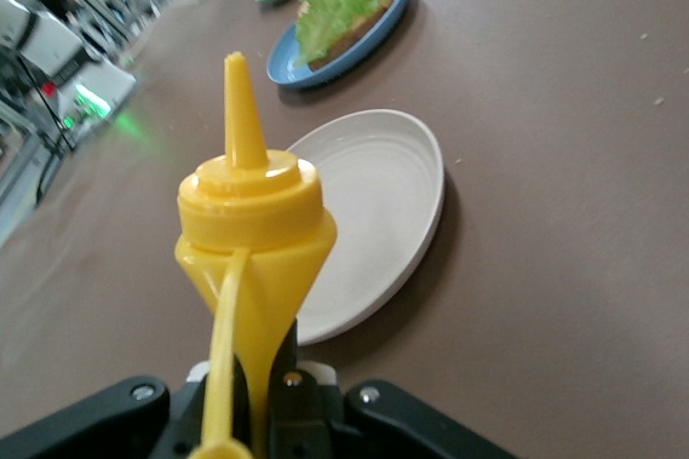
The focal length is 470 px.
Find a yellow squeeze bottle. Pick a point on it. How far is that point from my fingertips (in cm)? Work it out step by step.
Where the fingertips would meet: pixel (273, 344), depth: about 16.4 cm
Yellow squeeze bottle: pixel (257, 239), depth: about 11.7 cm
Ahead = object depth - fingertip depth = 11.7 - 16.4 = -4.7 cm
Right of the fingertips: about -0.1 cm
Down from the fingertips: about -4.3 cm
Distance = sqrt(ahead^2 + right^2 + down^2) = sqrt((-4.7)^2 + (-0.1)^2 + (-4.3)^2) = 6.4 cm
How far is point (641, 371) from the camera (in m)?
0.19
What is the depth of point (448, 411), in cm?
22.5
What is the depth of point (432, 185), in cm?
30.1
